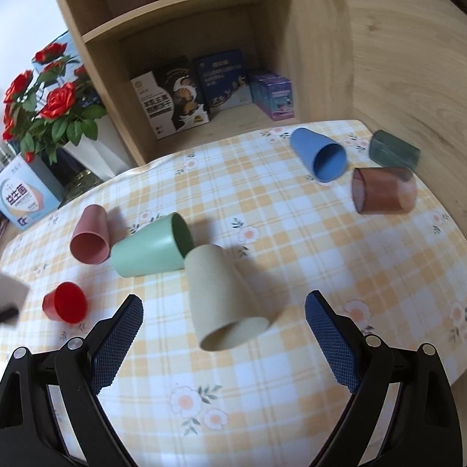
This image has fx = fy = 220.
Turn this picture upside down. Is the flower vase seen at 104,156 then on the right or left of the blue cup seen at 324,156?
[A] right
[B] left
A
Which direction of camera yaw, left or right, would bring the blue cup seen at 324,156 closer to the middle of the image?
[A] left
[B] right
B
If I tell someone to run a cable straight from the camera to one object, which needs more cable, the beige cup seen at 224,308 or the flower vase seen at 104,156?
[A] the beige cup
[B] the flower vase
B
